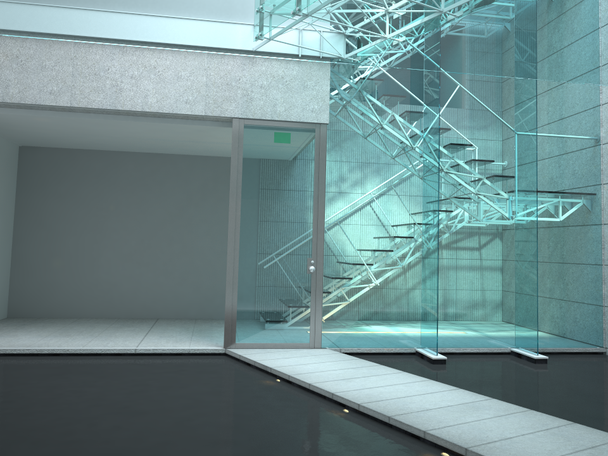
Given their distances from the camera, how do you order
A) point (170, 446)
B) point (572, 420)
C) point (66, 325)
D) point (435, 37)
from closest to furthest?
1. point (435, 37)
2. point (170, 446)
3. point (572, 420)
4. point (66, 325)

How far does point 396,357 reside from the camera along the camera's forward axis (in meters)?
5.08

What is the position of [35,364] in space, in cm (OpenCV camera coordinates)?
(-207, 105, 439)

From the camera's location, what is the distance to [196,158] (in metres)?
6.92

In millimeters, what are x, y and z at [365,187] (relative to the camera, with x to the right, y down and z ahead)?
(569, -381, 5205)

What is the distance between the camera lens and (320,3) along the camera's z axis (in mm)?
2026

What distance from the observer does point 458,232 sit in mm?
5337

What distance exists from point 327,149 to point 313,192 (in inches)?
16.6

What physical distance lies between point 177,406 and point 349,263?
88.8 inches

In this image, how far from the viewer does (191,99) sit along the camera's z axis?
4.95 m

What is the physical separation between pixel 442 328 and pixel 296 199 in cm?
183

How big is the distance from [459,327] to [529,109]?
7.07 ft

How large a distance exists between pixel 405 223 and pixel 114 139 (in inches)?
127

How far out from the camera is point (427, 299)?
5.11 m

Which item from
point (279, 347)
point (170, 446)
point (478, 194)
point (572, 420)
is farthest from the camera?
point (478, 194)

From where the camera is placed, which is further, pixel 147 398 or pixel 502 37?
pixel 147 398

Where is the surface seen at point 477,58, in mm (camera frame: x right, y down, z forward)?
(663, -648, 2118)

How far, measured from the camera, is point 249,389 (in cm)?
380

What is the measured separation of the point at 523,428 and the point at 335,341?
2347mm

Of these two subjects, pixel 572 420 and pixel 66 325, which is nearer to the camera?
pixel 572 420

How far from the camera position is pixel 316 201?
5.13m

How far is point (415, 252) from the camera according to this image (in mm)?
5264

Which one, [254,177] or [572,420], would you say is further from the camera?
[254,177]
